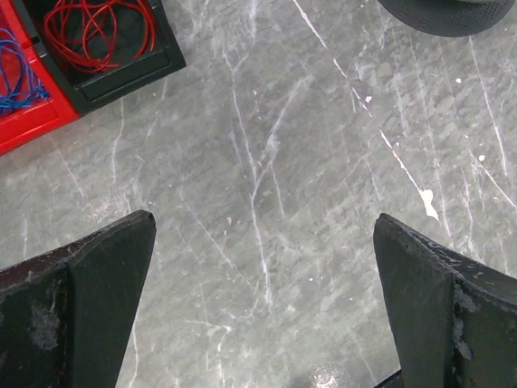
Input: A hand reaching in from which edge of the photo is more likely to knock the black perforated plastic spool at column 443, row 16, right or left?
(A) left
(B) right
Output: (B) right
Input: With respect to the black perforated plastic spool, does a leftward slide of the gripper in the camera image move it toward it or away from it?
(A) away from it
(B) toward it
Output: (A) away from it
